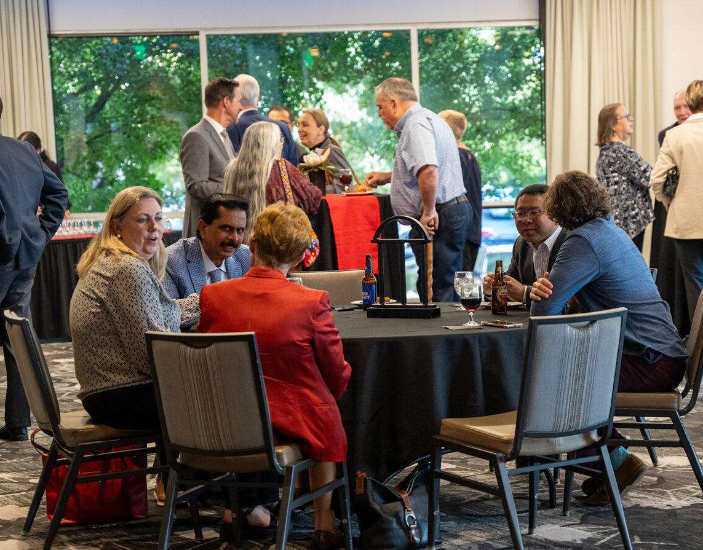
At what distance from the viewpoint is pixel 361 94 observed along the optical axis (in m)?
10.4

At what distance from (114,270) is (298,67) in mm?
7095

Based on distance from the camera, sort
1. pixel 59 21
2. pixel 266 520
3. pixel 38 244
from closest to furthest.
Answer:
pixel 266 520
pixel 38 244
pixel 59 21

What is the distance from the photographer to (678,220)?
7.06 metres

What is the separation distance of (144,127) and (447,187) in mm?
4717

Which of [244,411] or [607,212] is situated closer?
[244,411]

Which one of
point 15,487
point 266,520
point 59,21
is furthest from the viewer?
point 59,21

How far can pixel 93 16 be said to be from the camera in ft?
32.7

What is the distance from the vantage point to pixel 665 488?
4114 millimetres

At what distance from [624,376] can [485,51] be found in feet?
23.3

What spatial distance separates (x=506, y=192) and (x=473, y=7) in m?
1.82

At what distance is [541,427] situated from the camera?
3.19m

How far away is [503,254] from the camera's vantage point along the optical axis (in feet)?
34.9

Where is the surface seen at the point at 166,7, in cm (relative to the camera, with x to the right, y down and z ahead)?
(-173, -250, 1004)

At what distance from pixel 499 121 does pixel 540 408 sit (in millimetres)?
7652

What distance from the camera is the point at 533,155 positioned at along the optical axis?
10.6 m

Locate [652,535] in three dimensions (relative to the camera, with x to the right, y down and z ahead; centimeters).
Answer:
(100, 86, 353)

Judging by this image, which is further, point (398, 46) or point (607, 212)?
point (398, 46)

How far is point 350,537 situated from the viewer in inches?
134

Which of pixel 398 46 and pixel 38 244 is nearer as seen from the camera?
pixel 38 244

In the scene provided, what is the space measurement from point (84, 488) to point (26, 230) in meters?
1.82

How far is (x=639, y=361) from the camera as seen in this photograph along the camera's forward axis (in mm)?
3802

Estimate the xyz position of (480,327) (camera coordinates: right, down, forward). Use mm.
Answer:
(445, 180, 3687)
